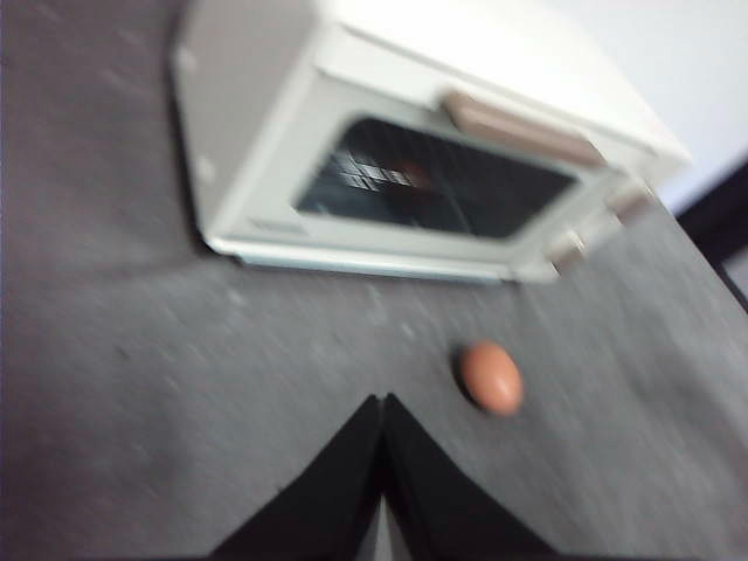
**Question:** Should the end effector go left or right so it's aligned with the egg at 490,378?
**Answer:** right

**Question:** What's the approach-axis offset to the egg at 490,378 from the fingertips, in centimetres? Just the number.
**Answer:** 26.5

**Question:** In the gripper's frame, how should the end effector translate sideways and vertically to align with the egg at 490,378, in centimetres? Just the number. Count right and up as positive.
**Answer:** 8.5, -15.0

